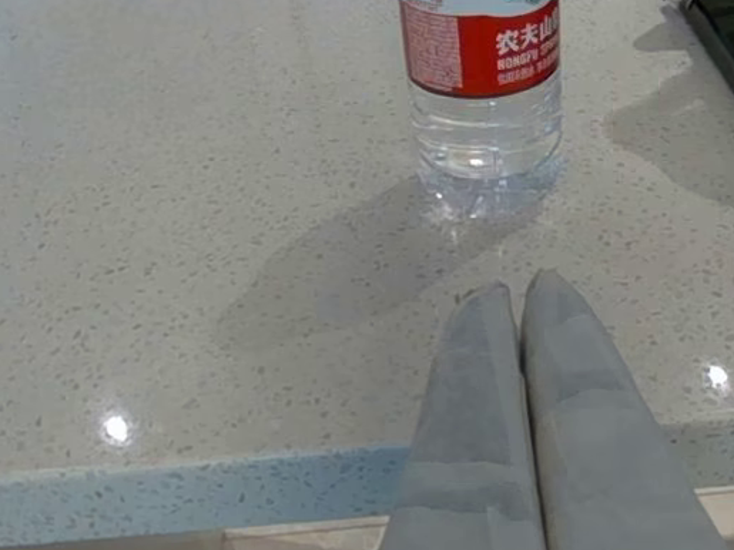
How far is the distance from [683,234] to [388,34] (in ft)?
0.791

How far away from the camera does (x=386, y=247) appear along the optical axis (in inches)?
15.36

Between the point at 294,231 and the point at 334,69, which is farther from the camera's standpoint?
the point at 334,69

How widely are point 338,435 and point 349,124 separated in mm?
205

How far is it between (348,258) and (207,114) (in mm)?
150

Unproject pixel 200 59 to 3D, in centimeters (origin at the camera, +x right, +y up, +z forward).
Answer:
(-9.5, 12.2, 54.6)

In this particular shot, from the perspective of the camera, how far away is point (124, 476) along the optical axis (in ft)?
1.027

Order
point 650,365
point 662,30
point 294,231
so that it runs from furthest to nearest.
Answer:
point 662,30, point 294,231, point 650,365

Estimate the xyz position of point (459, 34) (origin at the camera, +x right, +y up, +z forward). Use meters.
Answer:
(0.033, 0.085, 0.335)

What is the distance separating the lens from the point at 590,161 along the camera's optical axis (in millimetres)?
422

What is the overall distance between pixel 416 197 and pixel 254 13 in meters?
0.231

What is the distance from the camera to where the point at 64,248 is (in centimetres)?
41.6

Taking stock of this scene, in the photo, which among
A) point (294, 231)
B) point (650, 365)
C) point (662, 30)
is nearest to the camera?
point (650, 365)

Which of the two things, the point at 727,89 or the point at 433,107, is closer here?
the point at 433,107

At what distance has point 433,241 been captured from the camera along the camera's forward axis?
390 millimetres

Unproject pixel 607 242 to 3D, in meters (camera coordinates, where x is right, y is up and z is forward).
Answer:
(0.099, 0.013, 0.376)

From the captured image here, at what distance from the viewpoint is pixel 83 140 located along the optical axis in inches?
19.24

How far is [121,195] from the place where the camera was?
1.453ft

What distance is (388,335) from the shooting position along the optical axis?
348 mm

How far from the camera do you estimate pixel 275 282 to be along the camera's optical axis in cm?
38.0

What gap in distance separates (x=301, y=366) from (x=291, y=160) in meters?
0.142

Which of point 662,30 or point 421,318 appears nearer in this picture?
point 421,318

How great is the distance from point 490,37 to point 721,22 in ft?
0.713
